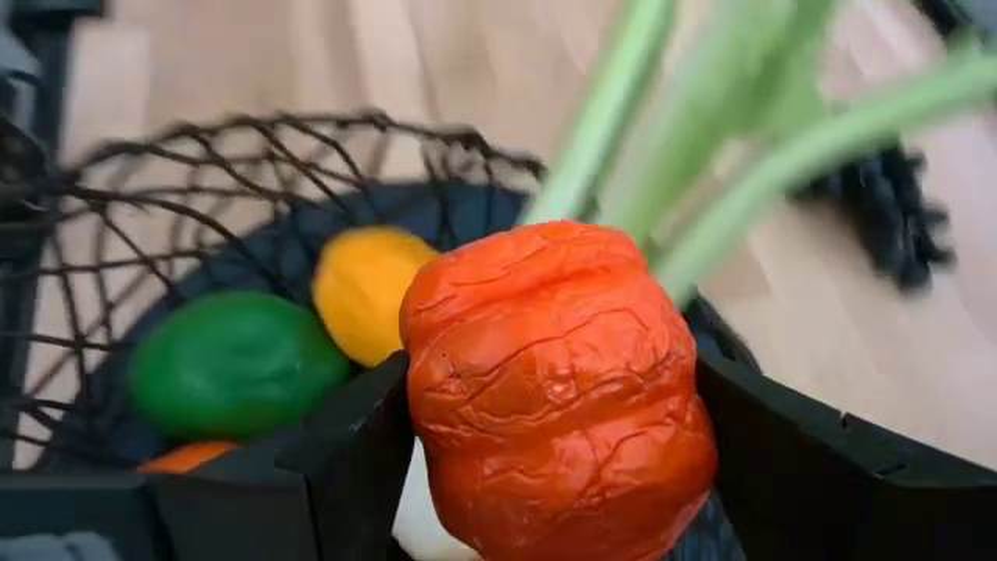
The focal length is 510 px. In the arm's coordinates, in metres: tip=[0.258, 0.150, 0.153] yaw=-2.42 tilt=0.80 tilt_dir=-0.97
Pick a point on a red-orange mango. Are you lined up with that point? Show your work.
Red-orange mango: pixel (553, 374)
Spot straight below the gripper: (548, 369)
Offset right in the image: about -0.005 m
Offset up in the image: about -0.007 m
Image right, in the arm's axes = (cos(yaw), sin(yaw)) = (cos(-2.42), sin(-2.42)) = (-0.751, -0.661)
Image up, in the arm's axes = (-sin(yaw), cos(yaw)) = (0.661, -0.751)
Move = offset right * image right + offset up * image up = -0.005 * (-0.751, -0.661) + (-0.007) * (0.661, -0.751) = (-0.001, 0.009) m
New position = tip + move = (0.258, 0.150) + (-0.001, 0.009) = (0.257, 0.159) m
Distance to move = sqrt((-0.001)^2 + 0.009^2) = 0.009 m
Lined up (within 0.02 m)? 0.009 < 0.02, so yes
